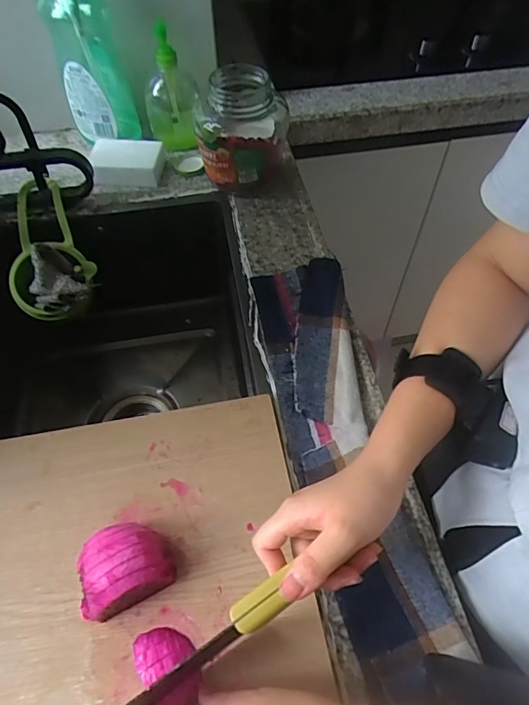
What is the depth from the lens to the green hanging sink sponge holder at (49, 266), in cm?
66.7
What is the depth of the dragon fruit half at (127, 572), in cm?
36.9
